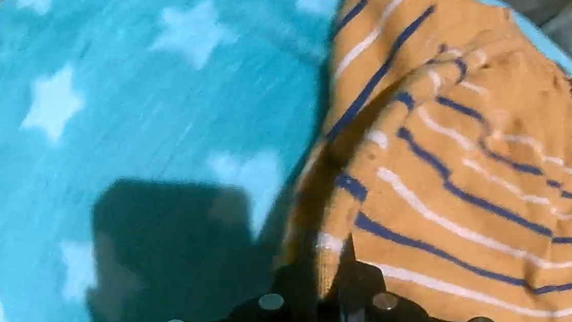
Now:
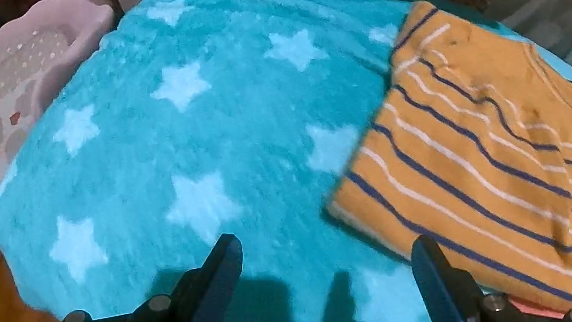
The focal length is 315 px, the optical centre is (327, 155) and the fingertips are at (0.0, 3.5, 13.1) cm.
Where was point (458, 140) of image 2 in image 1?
[423, 171]
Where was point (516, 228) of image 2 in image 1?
[485, 274]
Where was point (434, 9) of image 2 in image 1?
out of view
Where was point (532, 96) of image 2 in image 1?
[517, 98]
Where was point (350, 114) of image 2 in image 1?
[267, 134]
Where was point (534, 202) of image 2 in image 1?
[506, 242]
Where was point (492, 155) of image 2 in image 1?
[463, 189]
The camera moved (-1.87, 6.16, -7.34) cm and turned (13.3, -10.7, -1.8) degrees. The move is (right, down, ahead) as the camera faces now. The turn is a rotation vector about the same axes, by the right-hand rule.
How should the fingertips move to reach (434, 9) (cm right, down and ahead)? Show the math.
Same point in image 1: out of view, so can't triangulate
Depth by eye ≈ 28.1 cm
Right of the camera ≈ 10.9 cm
Down from the camera ≈ -14.7 cm
From the fingertips = (right, down, depth) − fingertips = (10.9, -14.7, 28.1) − (0.0, 3.5, 13.1) = (10.9, -18.2, 15.0) cm
Between the fingers? no
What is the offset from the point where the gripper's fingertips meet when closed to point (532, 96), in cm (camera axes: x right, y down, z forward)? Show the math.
Same point in image 1: (517, 98)
Lens distortion: noticeable, but triangulation still works here
With the camera's turn undone = (517, 98) rotated by (-13.3, 10.7, 1.8) degrees = (606, 177)
Shift in y = 177 − 96 = 81 px
Pixels from centre = 177 − 155 = 22 px
Depth = (focal length × move down − pixels from centre × move ahead) / shift = (315 × 6.16 − 22 × (-7.34)) / 81 = (1940.4 − (-161.48)) / 81 = 2101.88 / 81 = 25.9 cm
Right of the camera ≈ 20.2 cm
Down from the camera ≈ -5.8 cm
From the fingertips = (right, down, depth) − fingertips = (20.2, -5.8, 25.9) − (0.0, 3.5, 13.1) = (20.2, -9.3, 12.8) cm
Between the fingers? no
